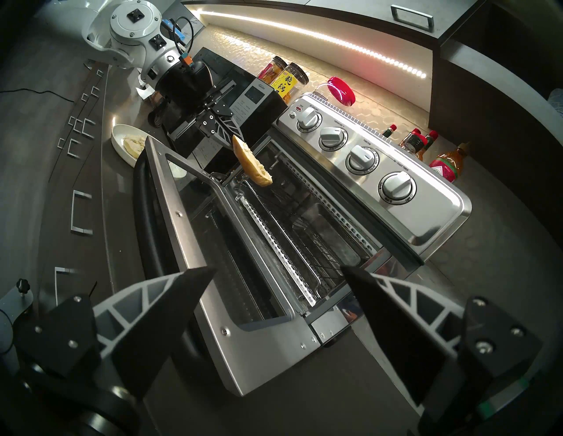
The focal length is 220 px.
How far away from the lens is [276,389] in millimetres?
249

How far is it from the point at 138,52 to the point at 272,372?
0.432m

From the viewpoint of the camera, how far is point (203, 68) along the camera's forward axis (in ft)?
0.890

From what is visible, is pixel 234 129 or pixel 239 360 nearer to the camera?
pixel 239 360

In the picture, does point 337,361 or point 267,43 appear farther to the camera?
point 267,43

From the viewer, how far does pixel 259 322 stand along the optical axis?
22.9 centimetres

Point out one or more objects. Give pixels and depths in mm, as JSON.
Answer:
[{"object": "LED strip", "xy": [319, 35], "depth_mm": 726}]

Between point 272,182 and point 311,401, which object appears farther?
point 272,182

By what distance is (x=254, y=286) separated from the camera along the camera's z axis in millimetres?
370

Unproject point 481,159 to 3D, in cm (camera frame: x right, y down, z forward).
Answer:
(56.2, -15.0, 49.9)

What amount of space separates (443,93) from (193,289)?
2.167ft

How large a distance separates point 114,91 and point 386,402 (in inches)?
44.50

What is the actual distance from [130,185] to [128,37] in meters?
0.229

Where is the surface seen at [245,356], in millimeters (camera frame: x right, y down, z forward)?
(-28, 120, 169)

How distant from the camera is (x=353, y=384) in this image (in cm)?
37.0

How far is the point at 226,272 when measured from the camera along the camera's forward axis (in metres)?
0.374

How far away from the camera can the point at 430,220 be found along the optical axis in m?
0.258

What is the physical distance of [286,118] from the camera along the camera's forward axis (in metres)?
0.438
